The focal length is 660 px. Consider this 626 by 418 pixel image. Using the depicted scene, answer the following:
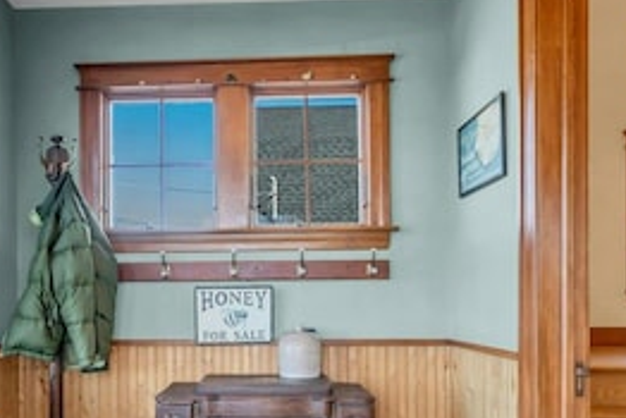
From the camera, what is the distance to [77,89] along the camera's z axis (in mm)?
3403

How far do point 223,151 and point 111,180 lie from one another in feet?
1.99

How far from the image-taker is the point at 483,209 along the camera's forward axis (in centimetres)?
290

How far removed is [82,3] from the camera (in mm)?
3423

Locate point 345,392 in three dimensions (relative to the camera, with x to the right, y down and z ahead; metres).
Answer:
(0.14, 0.84, 2.96)

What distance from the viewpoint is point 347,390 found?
3.00 meters

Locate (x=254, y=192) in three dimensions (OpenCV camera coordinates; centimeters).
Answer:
(-31, -7, 341)

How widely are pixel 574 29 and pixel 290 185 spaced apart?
148cm

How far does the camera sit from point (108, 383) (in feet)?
10.5

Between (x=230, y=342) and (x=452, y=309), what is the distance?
111 cm

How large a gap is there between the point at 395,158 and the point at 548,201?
121 cm

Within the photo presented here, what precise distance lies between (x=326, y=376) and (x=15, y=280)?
1652mm

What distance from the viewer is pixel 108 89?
3431 mm

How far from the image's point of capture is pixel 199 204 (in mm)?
3399

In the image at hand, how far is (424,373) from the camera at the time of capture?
3306 mm

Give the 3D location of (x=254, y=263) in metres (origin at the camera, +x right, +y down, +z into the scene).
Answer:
(-0.31, 0.29, 3.32)

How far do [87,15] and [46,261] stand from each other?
1.33 m

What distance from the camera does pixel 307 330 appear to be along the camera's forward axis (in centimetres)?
323
